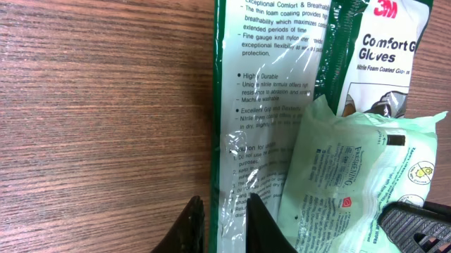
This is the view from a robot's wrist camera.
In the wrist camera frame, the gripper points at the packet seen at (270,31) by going up.
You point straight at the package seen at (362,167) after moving 6.7 cm right and 0.7 cm up.
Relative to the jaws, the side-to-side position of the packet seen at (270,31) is 2.0 cm right.
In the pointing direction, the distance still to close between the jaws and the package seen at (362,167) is 1.9 cm.
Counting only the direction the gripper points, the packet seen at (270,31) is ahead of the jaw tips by 3.5 cm.
